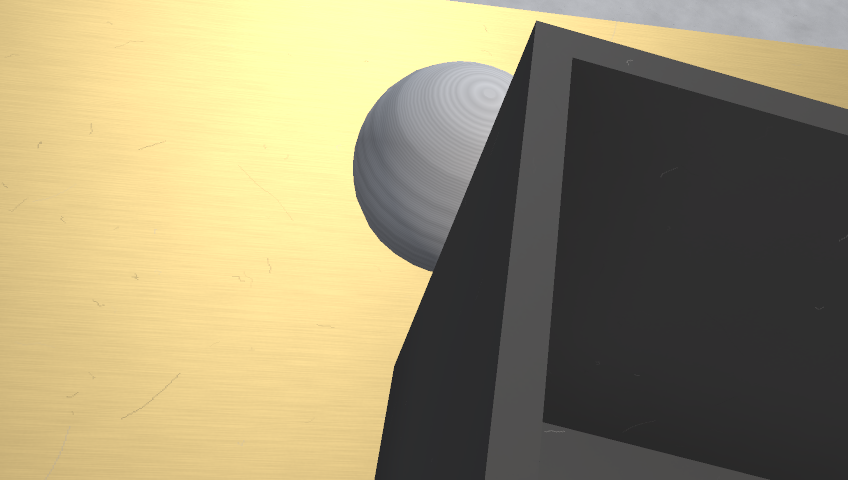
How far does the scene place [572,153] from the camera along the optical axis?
0.917 ft

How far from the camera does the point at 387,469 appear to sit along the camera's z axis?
0.311 m

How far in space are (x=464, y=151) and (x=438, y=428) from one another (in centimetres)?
10.2

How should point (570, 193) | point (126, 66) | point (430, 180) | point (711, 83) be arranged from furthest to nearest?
point (126, 66) → point (430, 180) → point (570, 193) → point (711, 83)

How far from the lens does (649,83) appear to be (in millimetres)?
263

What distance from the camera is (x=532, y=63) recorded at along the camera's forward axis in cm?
25.7

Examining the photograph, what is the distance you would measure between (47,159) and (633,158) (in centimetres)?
17.0

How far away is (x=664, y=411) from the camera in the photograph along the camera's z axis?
0.341 m

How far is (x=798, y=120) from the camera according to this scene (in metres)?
0.266

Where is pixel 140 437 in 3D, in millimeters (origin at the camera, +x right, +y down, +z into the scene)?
(-67, 47, 323)

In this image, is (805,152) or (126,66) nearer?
(805,152)

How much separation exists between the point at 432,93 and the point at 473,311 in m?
0.109

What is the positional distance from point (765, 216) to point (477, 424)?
4.00 inches

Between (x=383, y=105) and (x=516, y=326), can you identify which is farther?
(x=383, y=105)

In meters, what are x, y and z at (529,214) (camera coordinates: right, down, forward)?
(0.018, -0.004, 0.232)

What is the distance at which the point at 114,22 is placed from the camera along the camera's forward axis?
40.9cm

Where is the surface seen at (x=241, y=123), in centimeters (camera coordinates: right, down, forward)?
(-5.3, -3.4, 39.5)

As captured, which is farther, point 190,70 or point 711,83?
point 190,70

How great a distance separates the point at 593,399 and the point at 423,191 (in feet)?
0.219

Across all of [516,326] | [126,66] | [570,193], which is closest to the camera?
[516,326]

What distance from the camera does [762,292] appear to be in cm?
30.4

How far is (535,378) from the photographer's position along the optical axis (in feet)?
0.689

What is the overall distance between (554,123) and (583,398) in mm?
112
